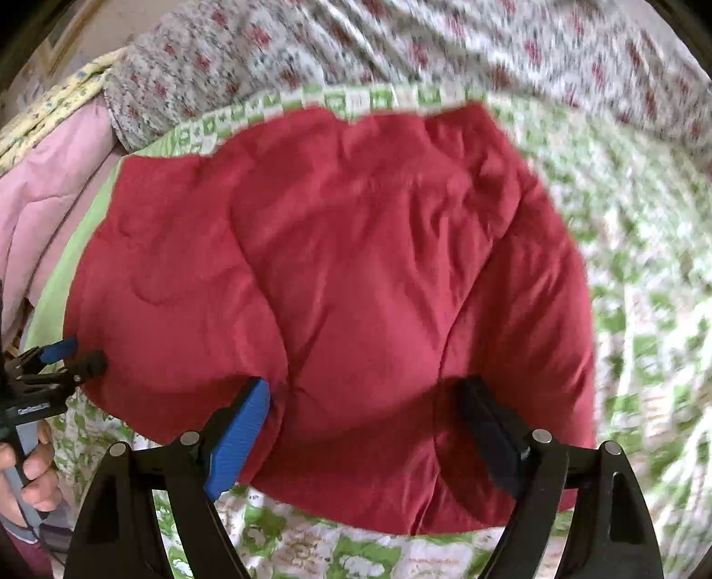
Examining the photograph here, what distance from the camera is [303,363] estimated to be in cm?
11.2

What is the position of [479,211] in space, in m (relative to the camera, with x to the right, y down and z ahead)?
(0.067, -0.043, 0.140)

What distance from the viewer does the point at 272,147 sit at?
7.67 inches

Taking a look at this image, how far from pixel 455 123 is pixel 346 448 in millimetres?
241

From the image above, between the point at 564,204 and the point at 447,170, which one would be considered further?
the point at 564,204

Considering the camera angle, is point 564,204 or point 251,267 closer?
point 251,267

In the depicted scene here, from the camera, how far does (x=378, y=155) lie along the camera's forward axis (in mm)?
164

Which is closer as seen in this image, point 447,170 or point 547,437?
point 547,437

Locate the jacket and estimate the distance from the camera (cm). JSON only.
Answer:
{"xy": [347, 273], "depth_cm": 12.3}

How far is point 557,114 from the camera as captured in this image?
319mm

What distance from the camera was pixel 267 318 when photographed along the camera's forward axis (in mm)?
121

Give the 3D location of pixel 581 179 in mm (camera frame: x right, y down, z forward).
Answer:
(280, -143, 247)

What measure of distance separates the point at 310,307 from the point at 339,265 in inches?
0.91

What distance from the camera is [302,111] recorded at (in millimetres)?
217

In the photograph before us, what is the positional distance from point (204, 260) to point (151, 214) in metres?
0.13

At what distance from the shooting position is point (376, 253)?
4.98 inches

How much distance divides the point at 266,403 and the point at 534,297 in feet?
0.40

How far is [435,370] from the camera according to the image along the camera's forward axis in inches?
4.21
